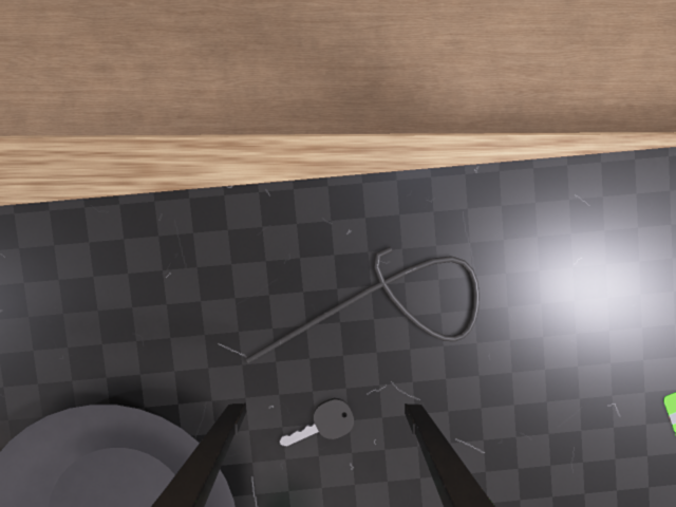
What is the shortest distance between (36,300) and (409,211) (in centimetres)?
26.0

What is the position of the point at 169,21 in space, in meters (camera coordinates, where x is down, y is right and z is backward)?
(-0.504, -0.366, -0.846)

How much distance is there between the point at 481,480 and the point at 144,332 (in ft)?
0.85

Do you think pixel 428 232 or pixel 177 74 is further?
pixel 177 74

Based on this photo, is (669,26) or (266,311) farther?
(669,26)

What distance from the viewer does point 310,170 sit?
0.861 ft

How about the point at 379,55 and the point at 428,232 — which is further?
the point at 379,55

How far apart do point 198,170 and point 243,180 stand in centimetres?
3.1

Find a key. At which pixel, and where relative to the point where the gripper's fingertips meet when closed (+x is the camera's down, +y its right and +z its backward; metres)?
[325,421], offset (0.047, -0.003, -0.094)

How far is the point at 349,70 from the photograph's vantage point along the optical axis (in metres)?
0.86

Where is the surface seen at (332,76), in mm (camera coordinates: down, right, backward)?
(-390, -13, -859)

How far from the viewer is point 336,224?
0.26 m

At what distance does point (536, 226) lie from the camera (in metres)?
0.27

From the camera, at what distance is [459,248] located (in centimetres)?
26.7

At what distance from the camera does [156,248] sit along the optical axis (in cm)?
26.3

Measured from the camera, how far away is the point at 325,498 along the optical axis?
27.6cm

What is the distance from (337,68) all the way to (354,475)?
81.3cm

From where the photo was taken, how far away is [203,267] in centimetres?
26.4
